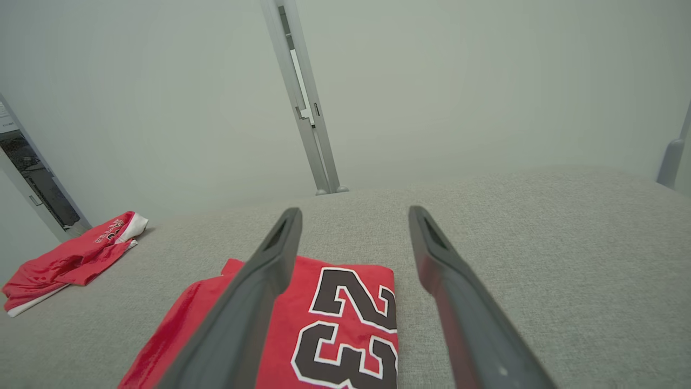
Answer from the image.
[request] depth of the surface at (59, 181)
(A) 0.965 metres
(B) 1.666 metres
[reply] (A)
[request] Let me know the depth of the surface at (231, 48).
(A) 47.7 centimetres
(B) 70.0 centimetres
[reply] (B)
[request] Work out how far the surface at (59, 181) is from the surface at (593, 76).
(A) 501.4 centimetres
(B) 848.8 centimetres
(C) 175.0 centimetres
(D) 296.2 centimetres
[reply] (C)
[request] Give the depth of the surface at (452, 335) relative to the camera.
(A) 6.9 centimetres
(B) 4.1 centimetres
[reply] (A)
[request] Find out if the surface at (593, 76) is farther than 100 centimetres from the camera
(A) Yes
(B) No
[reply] (B)
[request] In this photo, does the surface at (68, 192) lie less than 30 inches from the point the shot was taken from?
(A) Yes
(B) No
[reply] (B)
